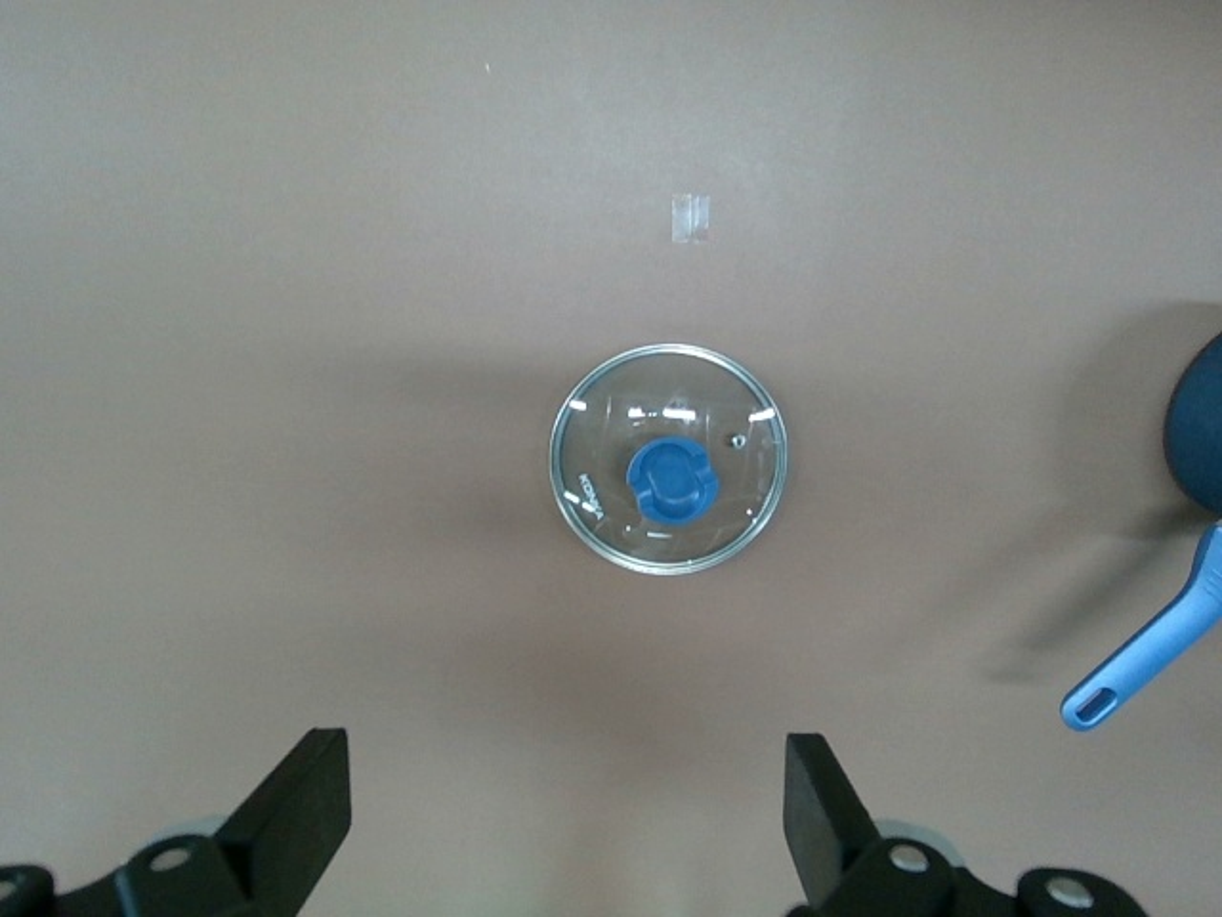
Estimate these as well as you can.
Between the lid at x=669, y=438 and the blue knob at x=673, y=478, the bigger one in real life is the lid.
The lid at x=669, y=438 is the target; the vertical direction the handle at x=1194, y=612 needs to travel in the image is up.
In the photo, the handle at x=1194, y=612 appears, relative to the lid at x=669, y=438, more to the right.
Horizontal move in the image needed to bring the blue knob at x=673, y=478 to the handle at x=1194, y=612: right.
